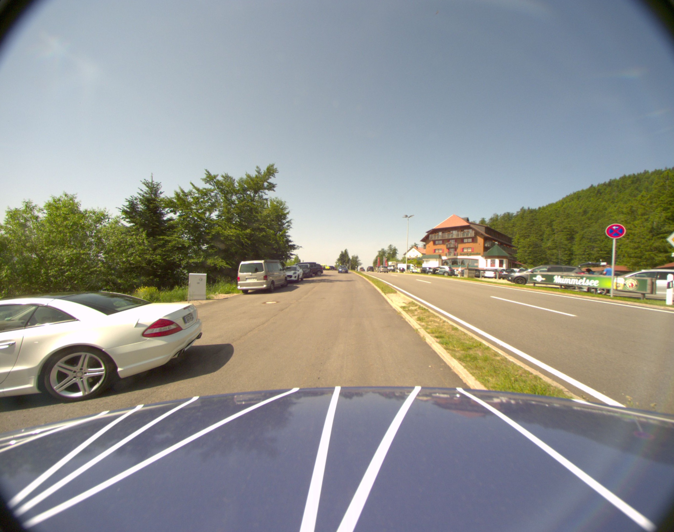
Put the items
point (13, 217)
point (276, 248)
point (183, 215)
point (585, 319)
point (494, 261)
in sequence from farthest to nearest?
point (494, 261) > point (276, 248) > point (183, 215) > point (13, 217) > point (585, 319)

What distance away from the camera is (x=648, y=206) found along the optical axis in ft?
149

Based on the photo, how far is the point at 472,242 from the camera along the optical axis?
72.5 meters

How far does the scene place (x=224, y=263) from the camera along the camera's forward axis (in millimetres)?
16581

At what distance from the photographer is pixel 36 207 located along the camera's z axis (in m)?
12.0

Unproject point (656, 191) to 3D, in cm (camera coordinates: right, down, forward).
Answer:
(6067, -1466, 4505)

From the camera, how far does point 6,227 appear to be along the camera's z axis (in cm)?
1223

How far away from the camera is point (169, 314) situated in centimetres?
414

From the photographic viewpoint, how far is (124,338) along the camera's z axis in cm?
304

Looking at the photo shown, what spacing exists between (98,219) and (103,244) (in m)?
2.36

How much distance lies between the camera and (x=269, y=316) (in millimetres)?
8112

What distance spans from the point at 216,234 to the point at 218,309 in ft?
26.1

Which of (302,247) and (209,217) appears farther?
(302,247)

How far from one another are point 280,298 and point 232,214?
814 cm

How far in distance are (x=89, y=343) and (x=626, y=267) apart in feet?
230

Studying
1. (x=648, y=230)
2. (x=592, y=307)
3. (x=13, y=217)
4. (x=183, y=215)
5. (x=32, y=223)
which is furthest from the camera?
(x=648, y=230)

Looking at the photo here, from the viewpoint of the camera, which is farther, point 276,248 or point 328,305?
point 276,248

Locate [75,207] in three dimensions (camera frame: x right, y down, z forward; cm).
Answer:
(-1310, -307, 1181)

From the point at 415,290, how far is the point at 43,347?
45.0 feet

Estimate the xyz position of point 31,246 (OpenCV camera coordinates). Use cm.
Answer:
(-1407, -102, 1084)

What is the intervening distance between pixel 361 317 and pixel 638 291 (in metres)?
11.0

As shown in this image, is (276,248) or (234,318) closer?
(234,318)

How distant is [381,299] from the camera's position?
11.0 meters
